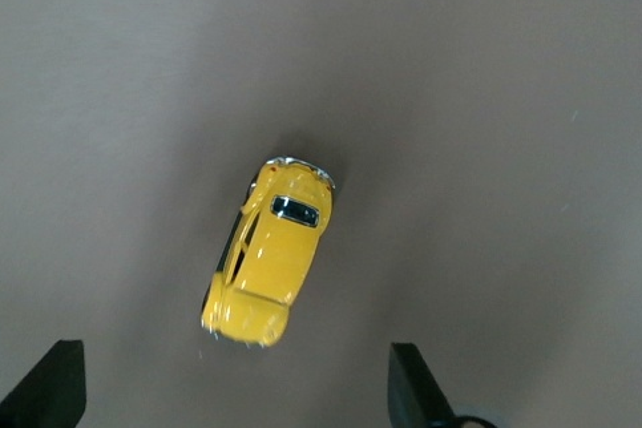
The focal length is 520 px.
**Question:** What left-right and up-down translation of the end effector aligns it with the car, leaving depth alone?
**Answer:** 1.0 cm to the right, 0.6 cm up

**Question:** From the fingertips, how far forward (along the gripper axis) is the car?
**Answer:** 9.6 cm

